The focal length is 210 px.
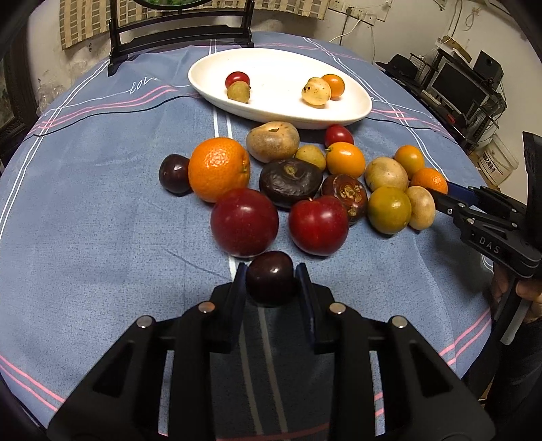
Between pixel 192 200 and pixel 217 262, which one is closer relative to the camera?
pixel 217 262

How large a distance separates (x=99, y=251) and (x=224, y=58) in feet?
1.074

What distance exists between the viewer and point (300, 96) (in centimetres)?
25.3

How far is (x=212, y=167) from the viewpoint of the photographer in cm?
12.1

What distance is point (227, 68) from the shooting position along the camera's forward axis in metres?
0.270

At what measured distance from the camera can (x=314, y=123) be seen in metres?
0.185

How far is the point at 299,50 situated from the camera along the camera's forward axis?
40.9 cm

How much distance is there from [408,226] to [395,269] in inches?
1.98

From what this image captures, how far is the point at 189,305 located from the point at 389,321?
0.346 feet

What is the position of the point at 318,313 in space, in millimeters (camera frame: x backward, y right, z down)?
(-76, 19, 40)

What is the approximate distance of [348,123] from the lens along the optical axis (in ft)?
0.656

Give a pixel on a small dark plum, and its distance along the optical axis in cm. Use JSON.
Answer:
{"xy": [270, 278], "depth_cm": 10.5}

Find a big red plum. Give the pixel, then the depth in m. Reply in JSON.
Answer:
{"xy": [244, 221], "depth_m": 0.107}

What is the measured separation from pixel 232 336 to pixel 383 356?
6.0 cm

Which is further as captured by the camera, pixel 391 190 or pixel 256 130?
pixel 256 130

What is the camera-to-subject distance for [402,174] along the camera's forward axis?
163 millimetres

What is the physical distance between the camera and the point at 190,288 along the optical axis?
0.115 metres

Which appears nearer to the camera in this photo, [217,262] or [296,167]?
[217,262]

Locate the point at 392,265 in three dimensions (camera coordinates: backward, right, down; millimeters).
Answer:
(-142, 97, 40)
